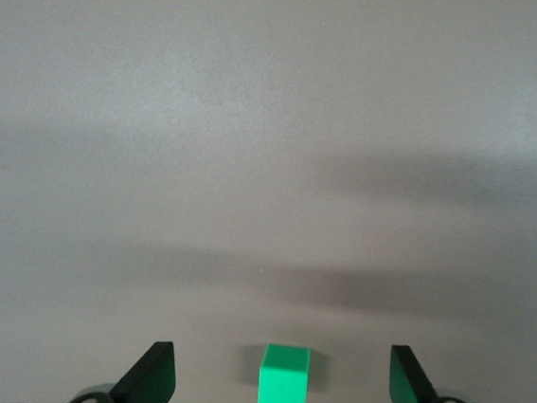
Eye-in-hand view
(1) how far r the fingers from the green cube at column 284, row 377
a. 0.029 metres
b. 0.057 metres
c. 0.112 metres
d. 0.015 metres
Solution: c
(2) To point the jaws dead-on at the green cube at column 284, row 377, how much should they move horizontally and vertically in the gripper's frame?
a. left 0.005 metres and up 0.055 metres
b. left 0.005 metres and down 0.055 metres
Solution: b
